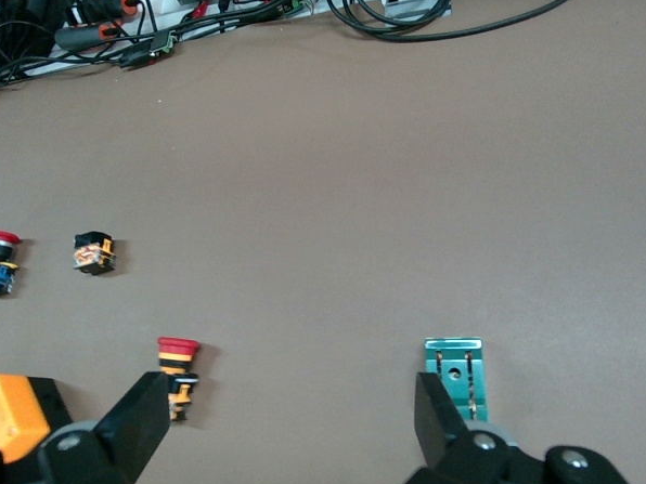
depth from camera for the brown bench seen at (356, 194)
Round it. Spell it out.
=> Forty-three centimetres
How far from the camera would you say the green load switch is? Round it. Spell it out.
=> Thirty centimetres
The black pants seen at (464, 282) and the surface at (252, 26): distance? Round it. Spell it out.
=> Not in this picture
